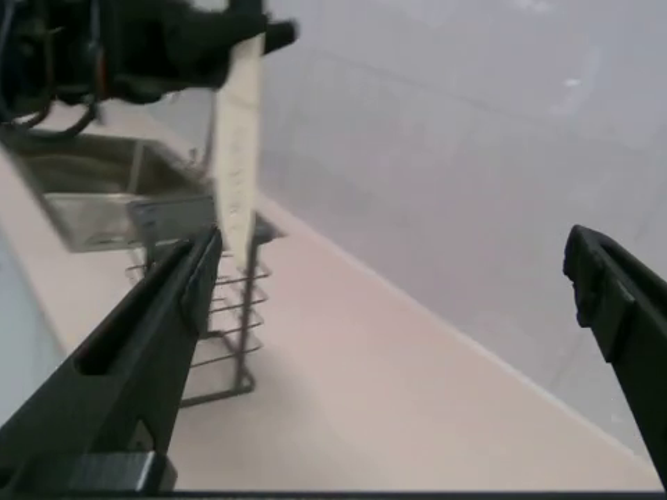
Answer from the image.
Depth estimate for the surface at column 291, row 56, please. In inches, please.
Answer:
~48.8 inches
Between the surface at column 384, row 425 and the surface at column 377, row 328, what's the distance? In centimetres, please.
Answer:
~20.1 centimetres
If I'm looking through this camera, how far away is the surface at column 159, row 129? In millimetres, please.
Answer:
~1455 millimetres
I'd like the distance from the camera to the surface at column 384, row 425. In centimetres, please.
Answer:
~55.4 centimetres
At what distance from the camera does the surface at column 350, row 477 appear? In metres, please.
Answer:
~0.479 metres
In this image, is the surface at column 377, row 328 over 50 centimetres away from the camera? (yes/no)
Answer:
yes
